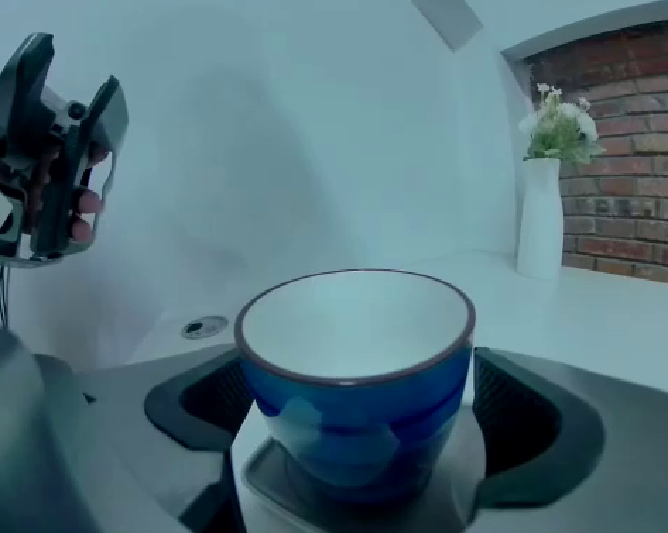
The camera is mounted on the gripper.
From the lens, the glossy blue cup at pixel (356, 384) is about 4 centimeters away.
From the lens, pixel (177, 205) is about 33 centimeters away.
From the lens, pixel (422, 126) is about 44 centimeters away.
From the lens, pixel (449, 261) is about 50 centimeters away.
